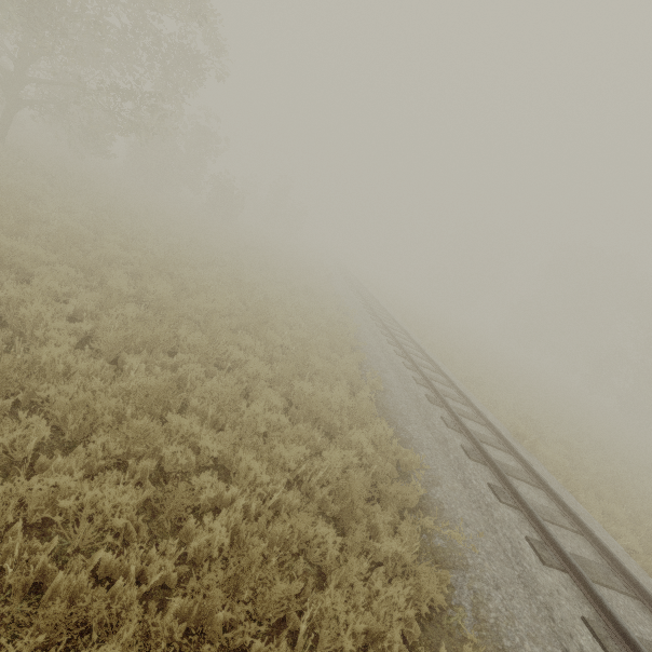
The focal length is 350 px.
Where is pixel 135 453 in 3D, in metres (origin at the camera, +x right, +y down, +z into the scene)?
(-2.42, 1.62, 4.38)

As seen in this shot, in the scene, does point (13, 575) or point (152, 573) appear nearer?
point (13, 575)

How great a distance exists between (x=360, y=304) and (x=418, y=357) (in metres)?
6.81

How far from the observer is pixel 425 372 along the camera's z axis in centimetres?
1297

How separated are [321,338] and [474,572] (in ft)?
25.0

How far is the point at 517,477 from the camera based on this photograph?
8.07m

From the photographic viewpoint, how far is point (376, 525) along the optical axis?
5.26 meters

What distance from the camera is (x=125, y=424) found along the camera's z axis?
4387 millimetres

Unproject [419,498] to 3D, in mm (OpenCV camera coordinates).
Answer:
(1629, 3008, 6149)

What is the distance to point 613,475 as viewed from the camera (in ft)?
42.3

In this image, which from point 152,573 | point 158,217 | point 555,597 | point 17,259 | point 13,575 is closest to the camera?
point 13,575

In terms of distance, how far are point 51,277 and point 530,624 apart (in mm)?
9114

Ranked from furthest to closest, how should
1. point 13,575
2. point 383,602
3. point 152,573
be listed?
point 383,602 → point 152,573 → point 13,575

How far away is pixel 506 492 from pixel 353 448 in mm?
3271

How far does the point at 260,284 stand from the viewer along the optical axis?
1555cm

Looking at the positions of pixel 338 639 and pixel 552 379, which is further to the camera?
pixel 552 379

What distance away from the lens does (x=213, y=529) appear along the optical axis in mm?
3941

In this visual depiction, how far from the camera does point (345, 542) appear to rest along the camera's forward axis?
474 centimetres

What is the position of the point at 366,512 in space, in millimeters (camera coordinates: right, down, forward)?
(583, 2701, 5097)

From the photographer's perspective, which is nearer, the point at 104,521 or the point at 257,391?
the point at 104,521

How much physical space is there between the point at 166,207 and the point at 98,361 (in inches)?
727

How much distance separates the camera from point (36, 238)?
29.3 feet

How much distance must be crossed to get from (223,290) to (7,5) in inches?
440
